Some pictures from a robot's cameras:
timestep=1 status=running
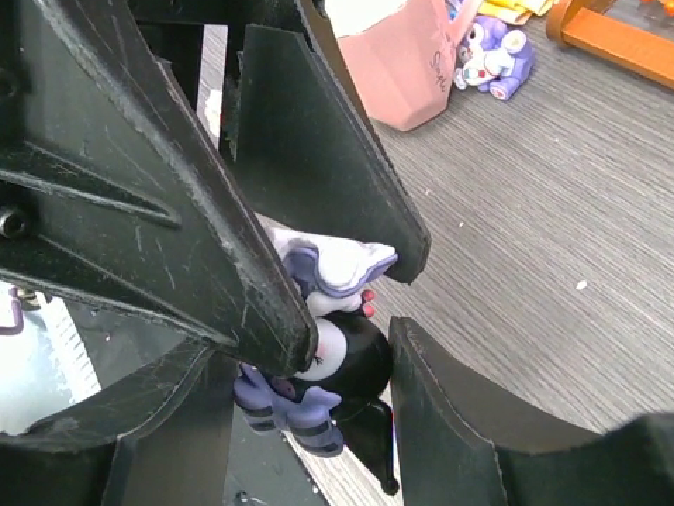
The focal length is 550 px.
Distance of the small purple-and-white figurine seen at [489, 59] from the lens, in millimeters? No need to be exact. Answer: 347
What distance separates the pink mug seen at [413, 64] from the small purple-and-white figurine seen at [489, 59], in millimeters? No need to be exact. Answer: 58
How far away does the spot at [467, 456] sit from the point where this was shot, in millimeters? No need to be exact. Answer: 65
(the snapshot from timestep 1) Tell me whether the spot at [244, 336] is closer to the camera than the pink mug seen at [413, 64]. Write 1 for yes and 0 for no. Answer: 1
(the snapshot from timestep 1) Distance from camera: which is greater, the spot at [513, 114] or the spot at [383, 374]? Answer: spot at [513, 114]
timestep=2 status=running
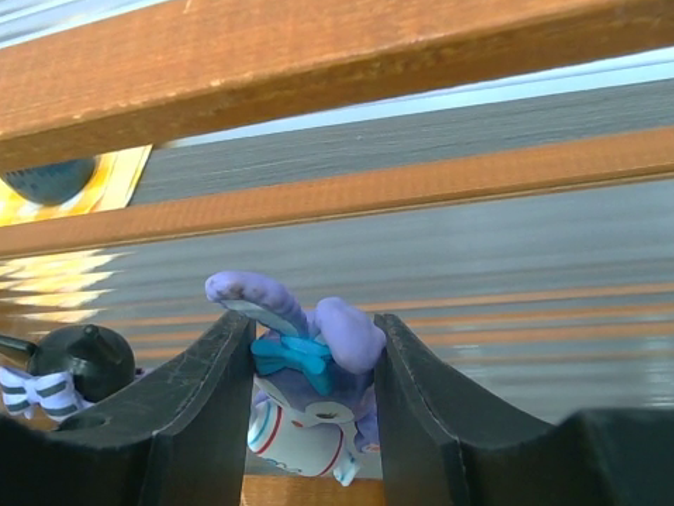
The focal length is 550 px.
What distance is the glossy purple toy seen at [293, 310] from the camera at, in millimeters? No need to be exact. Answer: 122
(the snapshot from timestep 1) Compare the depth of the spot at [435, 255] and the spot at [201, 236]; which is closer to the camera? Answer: spot at [201, 236]
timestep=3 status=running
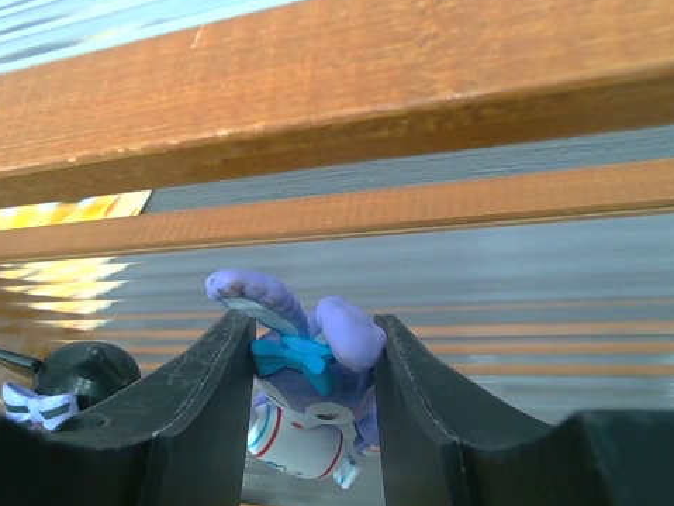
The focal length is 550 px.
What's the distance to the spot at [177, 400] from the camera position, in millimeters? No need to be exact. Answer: 84
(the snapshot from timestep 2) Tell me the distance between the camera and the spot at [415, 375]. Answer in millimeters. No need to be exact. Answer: 97
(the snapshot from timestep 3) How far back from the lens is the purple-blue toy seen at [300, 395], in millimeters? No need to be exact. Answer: 136
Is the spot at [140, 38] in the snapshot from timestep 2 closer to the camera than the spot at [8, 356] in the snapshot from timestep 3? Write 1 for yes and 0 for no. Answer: 1
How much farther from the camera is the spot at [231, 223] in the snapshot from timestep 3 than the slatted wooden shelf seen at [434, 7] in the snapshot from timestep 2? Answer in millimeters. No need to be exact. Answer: 182
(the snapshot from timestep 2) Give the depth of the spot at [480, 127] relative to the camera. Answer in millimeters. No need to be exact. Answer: 449
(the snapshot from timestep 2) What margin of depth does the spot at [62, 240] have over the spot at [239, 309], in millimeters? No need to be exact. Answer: 159
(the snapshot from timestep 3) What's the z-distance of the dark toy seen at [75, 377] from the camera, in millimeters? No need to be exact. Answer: 166
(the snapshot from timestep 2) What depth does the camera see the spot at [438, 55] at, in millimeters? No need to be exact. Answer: 63
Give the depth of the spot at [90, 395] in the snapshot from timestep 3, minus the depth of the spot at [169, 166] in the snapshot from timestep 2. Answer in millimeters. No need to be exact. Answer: -373
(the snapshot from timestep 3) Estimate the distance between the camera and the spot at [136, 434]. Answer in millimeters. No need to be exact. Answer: 67
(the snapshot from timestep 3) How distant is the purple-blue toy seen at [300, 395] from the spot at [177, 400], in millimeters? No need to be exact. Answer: 56
